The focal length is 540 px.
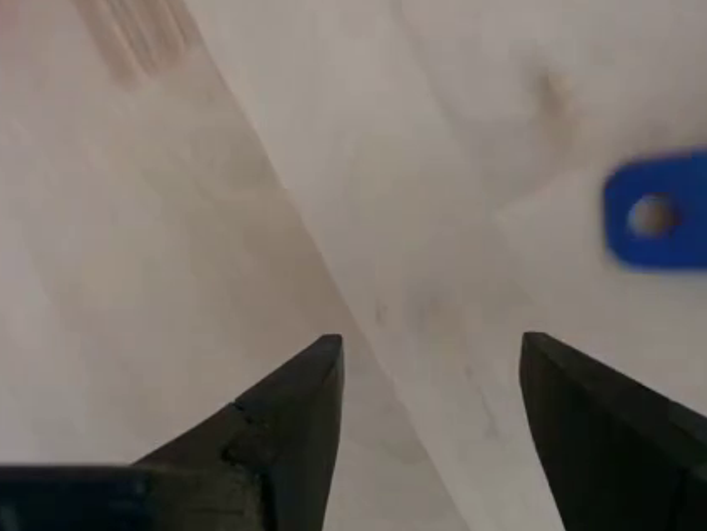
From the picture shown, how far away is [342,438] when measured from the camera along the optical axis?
156 millimetres

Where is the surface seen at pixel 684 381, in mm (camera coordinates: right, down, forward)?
(91, 32, 145)

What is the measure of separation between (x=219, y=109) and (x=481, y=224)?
76 mm

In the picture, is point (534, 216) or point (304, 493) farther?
point (534, 216)

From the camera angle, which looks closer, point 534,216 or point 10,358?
point 534,216

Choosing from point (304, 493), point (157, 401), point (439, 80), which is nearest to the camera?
point (304, 493)

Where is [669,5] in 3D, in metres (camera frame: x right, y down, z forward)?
(0.079, -0.064, 0.129)

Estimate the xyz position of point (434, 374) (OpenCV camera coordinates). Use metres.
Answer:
(0.023, 0.031, 0.151)

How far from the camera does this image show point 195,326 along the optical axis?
0.155 meters

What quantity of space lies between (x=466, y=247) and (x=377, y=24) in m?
0.062

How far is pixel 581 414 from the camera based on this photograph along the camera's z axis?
3.10 inches

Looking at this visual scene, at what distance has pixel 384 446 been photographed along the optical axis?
0.156 meters

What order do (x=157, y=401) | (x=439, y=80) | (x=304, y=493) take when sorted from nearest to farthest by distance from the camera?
(x=304, y=493)
(x=439, y=80)
(x=157, y=401)

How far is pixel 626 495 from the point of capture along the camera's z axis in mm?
68

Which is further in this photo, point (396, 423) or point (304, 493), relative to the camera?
point (396, 423)

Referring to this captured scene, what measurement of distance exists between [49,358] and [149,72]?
8.7 cm

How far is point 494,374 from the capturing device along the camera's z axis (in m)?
0.149

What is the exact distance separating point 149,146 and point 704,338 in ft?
0.522

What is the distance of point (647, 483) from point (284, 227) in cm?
10.7

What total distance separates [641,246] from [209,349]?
120mm

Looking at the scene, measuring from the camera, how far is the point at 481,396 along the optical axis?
0.151 meters

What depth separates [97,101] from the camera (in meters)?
0.147

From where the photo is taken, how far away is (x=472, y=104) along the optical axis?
0.138m
